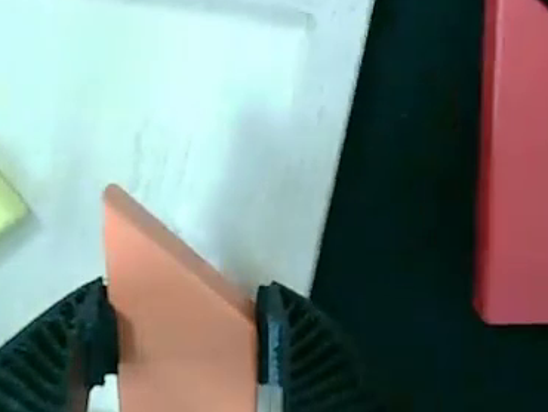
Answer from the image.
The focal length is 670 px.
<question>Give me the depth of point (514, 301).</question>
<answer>5.6 inches</answer>
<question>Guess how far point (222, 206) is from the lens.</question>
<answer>5.6 inches</answer>
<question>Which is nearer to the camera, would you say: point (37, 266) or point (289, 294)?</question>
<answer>Point (289, 294)</answer>
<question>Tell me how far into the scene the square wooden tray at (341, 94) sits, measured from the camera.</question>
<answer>5.3 inches</answer>
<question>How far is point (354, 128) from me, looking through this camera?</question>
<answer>5.4 inches</answer>
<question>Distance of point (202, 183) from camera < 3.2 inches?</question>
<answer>No</answer>
